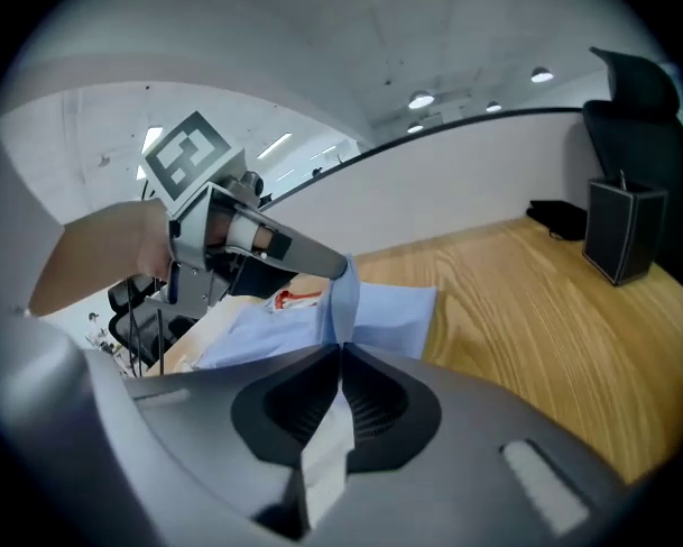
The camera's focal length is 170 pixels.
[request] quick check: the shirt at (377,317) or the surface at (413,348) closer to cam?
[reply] The surface at (413,348).
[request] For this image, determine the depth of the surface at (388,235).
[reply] About 43 cm from the camera.
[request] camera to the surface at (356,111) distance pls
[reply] Roughly 304 cm.
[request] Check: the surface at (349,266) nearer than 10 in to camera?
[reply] yes
